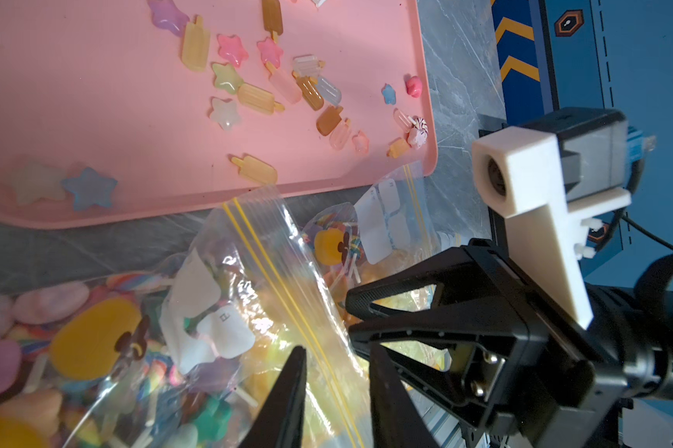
Compute the displacement from the fingertips to the pink tray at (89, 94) in the end-effector frame. A rough figure will do. Use a full sentence.
For the tool tip to get to the pink tray, move it 13cm left, 8cm up and 9cm forward.
Left or right: which way must the jaws travel to line up with the ziploc bag at (242, 324)? Use a full sentence.
Relative to the end effector, the ziploc bag at (242, 324) falls on the left.
If the gripper moves 1.1cm in the direction it points, is it still short of the ziploc bag at (242, 324), or not? Write 1 for yes and 0 for no.
1
